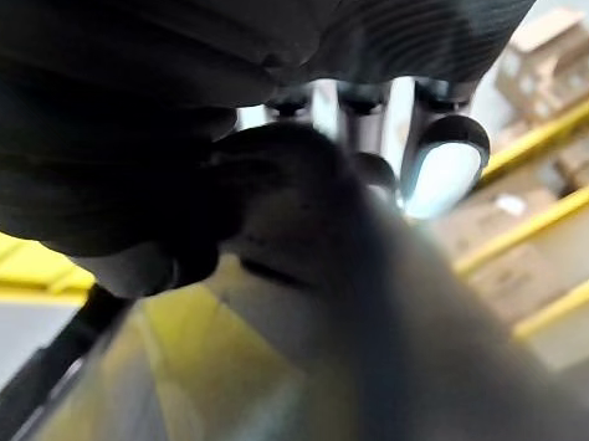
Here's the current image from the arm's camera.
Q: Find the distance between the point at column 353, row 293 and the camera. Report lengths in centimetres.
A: 7.1
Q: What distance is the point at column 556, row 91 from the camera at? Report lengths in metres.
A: 1.066
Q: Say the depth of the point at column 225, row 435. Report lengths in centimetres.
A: 7.1
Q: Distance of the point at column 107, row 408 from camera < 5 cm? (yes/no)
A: No.
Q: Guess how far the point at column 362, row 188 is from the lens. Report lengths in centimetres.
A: 9.1
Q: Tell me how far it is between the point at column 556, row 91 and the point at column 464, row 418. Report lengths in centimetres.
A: 130.8
